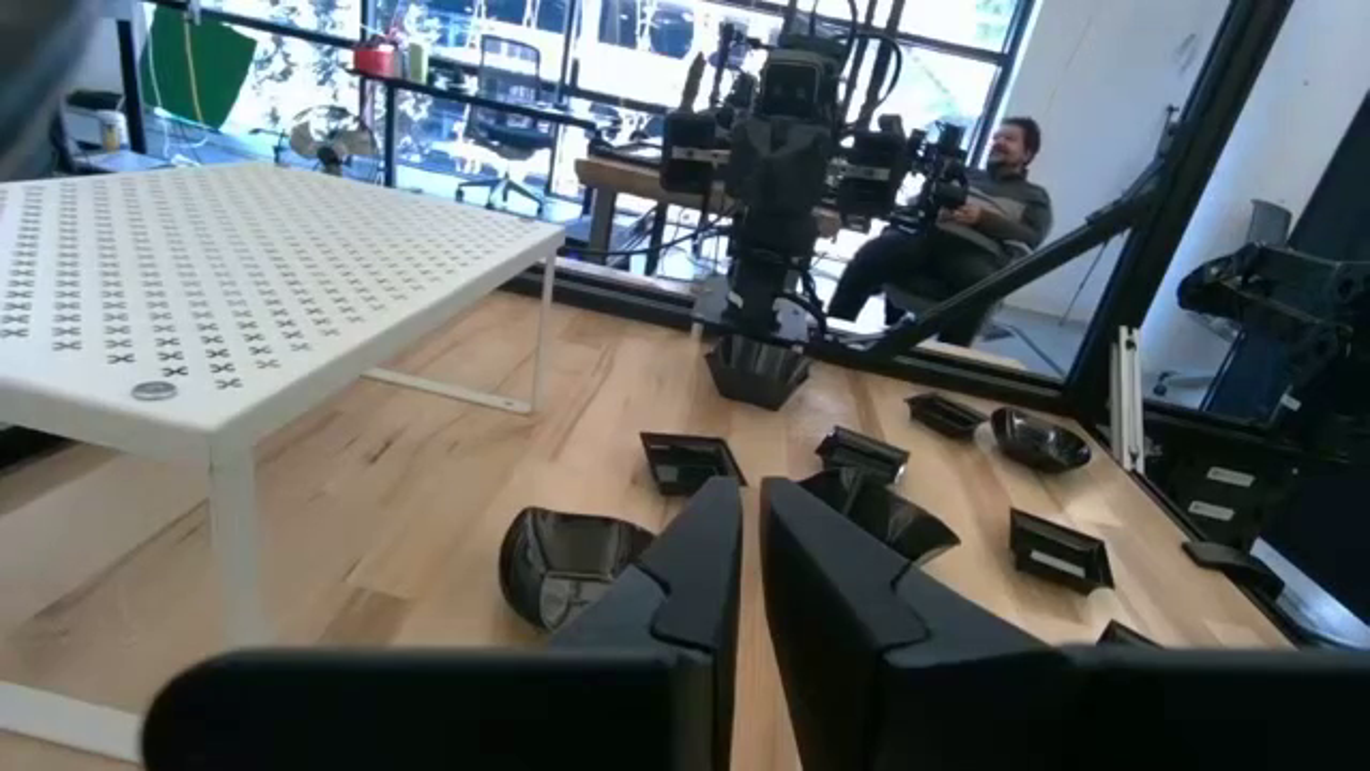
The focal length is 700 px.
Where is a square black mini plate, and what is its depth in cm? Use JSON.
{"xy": [688, 459], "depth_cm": 46.6}
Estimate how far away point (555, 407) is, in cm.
52.4
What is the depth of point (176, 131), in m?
3.817
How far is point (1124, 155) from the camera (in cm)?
373.0
